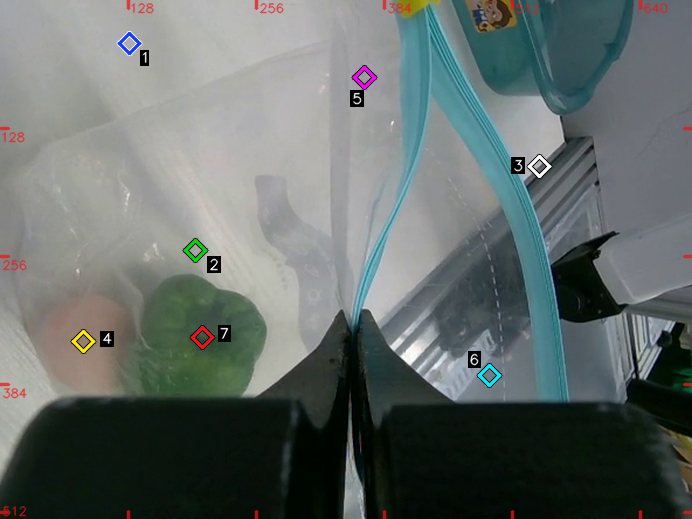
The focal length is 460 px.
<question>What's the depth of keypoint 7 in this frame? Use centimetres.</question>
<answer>33.1</answer>
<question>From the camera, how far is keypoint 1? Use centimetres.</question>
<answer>27.8</answer>
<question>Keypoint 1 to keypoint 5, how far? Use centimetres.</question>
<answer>18.7</answer>
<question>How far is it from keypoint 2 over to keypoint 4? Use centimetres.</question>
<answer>9.1</answer>
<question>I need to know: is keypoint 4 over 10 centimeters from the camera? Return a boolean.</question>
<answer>true</answer>
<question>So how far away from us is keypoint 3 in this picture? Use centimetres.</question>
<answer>59.4</answer>
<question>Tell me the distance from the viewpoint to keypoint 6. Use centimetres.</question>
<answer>56.2</answer>
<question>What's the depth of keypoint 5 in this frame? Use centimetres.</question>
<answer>39.2</answer>
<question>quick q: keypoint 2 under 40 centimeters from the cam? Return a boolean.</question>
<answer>true</answer>
